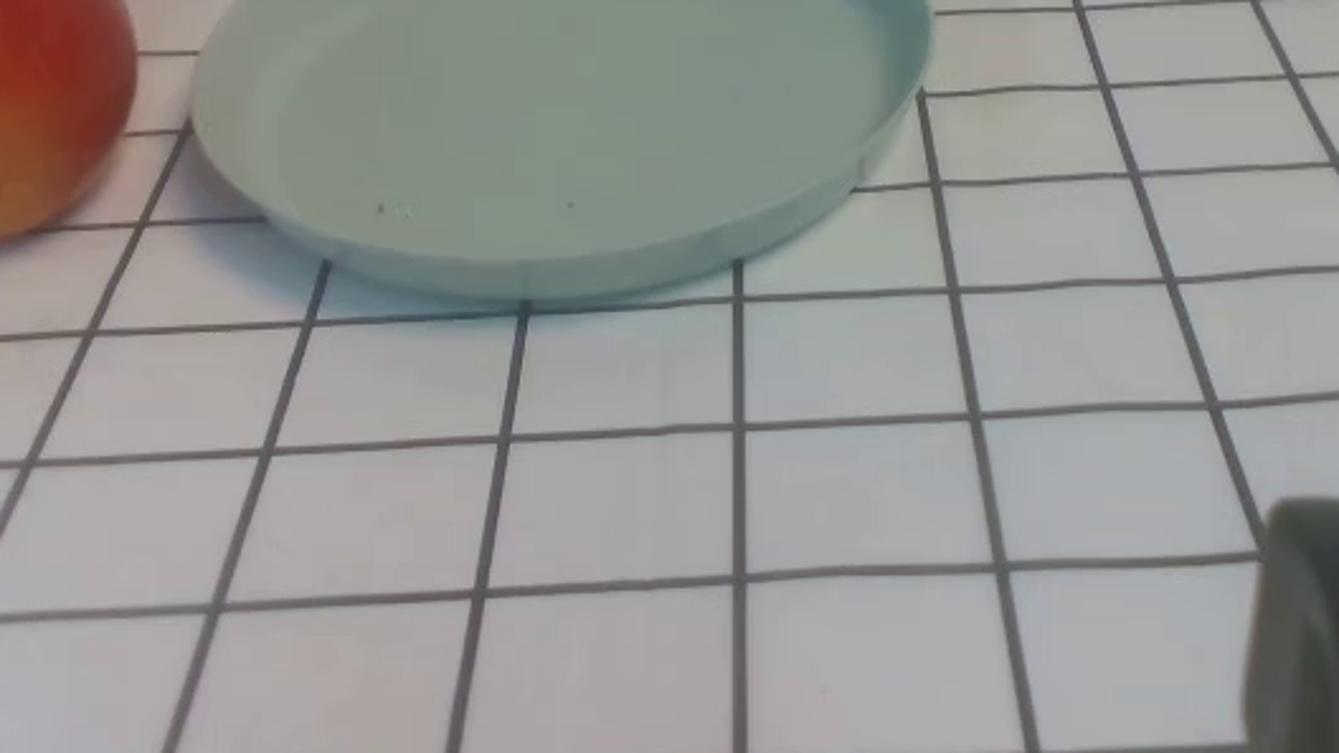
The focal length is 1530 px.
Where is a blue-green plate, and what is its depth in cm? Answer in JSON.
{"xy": [559, 72], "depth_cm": 43.1}
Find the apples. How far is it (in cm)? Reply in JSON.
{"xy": [39, 46], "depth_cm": 35.2}
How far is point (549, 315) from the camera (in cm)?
35.9
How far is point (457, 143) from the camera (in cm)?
40.6
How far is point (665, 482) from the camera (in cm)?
31.9
